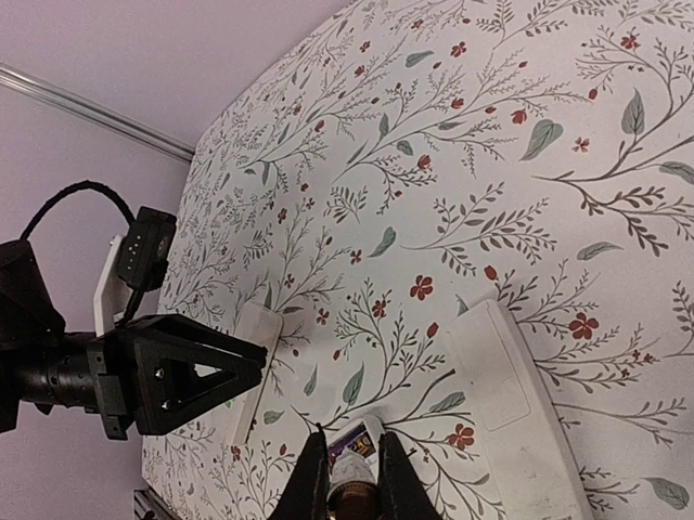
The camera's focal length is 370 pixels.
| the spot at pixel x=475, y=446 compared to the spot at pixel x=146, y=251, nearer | The spot at pixel x=475, y=446. |
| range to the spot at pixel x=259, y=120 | 51 centimeters. |
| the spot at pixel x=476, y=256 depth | 21 centimeters. |
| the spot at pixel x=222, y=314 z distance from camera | 42 centimeters. |
